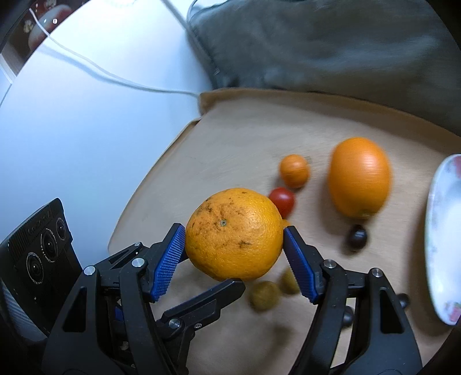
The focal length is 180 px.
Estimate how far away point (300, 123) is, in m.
0.23
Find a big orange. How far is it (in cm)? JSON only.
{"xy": [233, 234], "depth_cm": 10.0}
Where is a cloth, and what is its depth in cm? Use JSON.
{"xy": [230, 138], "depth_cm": 28.2}
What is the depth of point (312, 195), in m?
0.17
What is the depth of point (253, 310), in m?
0.14
